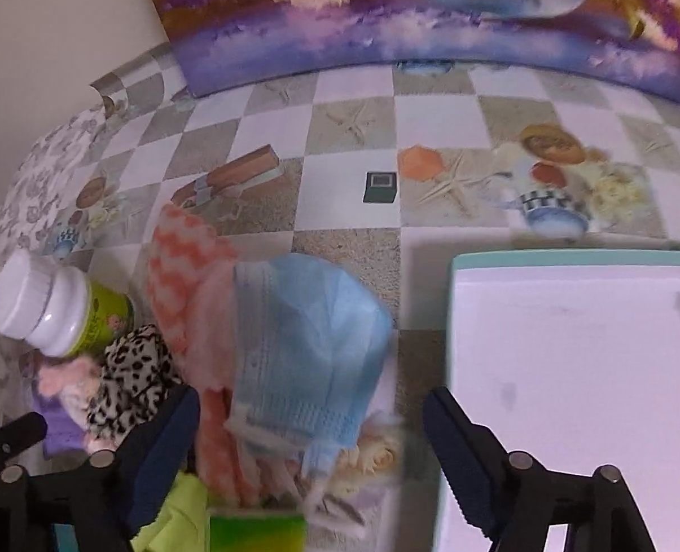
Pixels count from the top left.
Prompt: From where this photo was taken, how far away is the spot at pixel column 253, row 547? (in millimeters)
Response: The spot at pixel column 253, row 547 sits about 117 millimeters away.

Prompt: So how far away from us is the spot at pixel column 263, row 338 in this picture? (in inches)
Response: Roughly 5.4 inches from the viewpoint.

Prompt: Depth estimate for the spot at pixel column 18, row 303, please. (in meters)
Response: Approximately 0.118 meters.

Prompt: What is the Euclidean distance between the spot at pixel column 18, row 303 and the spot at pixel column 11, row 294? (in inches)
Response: I'd say 0.5 inches.

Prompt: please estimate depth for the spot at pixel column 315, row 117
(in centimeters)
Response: Maybe 25.6 centimeters.

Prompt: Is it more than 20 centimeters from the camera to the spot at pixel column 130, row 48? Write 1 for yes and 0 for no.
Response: 1

